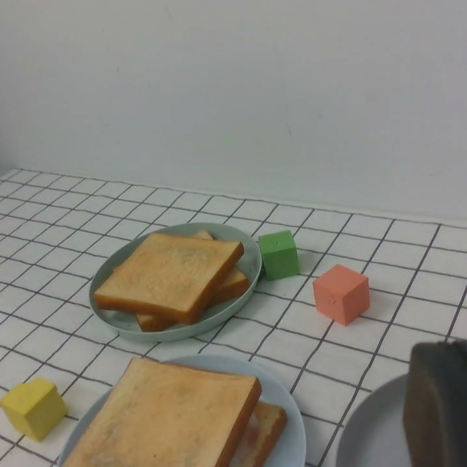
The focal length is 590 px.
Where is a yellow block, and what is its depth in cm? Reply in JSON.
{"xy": [31, 403], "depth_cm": 48.4}
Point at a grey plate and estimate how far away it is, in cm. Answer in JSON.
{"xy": [371, 443], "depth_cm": 42.0}
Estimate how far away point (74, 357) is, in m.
0.57
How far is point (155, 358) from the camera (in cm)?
54.2
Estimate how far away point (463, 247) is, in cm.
58.3
